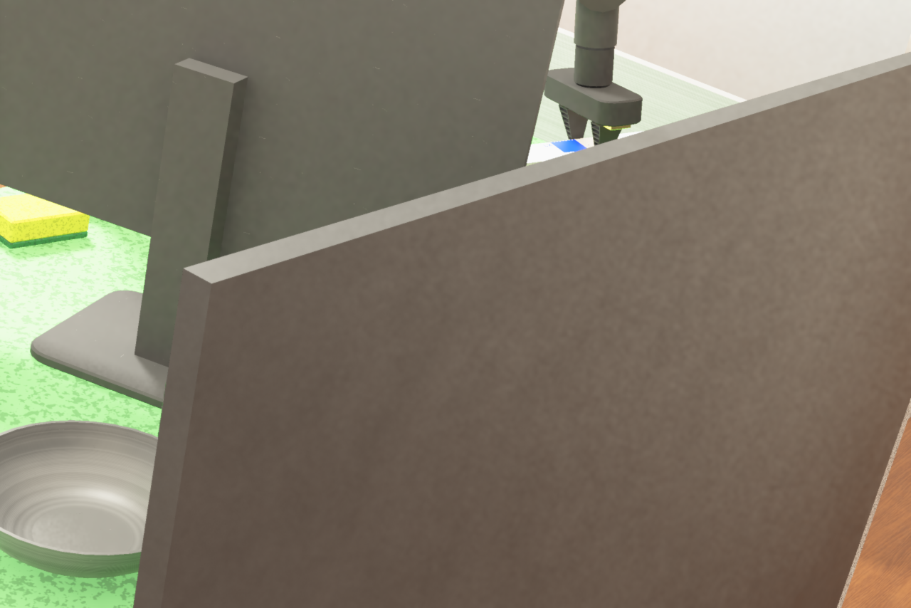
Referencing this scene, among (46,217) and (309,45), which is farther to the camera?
(46,217)

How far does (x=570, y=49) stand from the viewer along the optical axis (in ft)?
7.384

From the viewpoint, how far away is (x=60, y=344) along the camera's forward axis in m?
1.501

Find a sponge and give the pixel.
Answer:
(38, 221)

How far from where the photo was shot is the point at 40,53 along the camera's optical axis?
147.4 centimetres

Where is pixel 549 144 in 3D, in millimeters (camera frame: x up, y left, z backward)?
(169, -100, -1812)

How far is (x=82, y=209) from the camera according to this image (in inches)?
59.51

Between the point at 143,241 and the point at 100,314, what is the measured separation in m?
0.201

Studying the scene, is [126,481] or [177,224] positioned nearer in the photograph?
[126,481]

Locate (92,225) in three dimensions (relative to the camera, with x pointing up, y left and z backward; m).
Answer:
(0.081, 0.374, -1.766)

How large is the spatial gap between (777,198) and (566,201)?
369mm

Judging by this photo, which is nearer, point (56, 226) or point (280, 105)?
point (280, 105)

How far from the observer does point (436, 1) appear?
1332 mm

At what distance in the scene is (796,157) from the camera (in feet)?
4.736

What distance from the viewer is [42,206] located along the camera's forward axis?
5.613 feet

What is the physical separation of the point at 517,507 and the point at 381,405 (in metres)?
0.259

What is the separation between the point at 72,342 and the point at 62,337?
0.035 ft

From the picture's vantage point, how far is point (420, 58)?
1352 millimetres
